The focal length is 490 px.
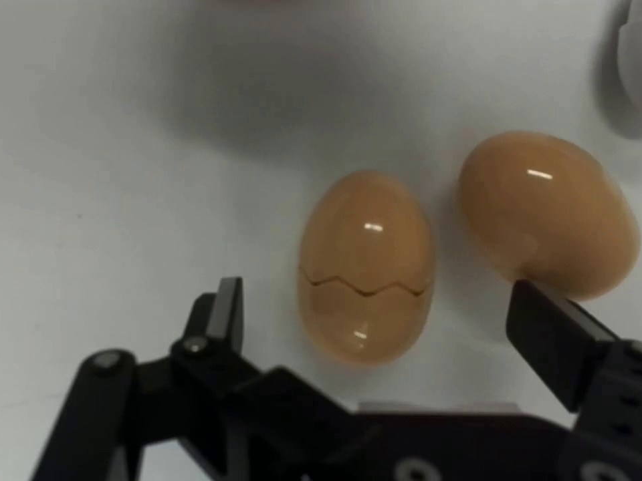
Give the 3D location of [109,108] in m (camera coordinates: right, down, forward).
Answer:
(-0.075, -0.047, 0.168)

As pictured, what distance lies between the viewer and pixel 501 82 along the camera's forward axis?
0.181 meters

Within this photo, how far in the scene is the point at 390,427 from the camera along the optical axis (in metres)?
0.089

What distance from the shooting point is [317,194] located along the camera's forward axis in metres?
0.181

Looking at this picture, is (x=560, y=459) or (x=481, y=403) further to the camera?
(x=481, y=403)

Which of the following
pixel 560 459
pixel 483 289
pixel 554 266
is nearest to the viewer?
pixel 560 459

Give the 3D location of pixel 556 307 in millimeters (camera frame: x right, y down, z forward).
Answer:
(65, 19, 142)

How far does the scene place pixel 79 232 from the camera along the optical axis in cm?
17.4

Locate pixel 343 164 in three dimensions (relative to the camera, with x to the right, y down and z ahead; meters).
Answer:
(0.008, -0.028, 0.180)

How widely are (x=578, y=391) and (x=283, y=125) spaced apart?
0.121 m

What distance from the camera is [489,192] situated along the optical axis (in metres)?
0.153

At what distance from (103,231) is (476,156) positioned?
13.2cm

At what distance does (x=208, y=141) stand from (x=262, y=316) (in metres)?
0.069

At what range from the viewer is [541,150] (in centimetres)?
15.0

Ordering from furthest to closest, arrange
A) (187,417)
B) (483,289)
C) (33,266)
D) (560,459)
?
(483,289)
(33,266)
(187,417)
(560,459)

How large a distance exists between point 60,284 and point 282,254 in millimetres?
84

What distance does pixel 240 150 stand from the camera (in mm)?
175

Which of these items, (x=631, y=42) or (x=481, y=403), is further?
(x=481, y=403)

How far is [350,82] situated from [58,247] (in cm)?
12.2

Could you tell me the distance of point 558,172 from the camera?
0.484 feet

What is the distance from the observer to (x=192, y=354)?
0.365 feet

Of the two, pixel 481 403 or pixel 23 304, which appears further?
pixel 481 403

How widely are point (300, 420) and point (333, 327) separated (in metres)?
0.064
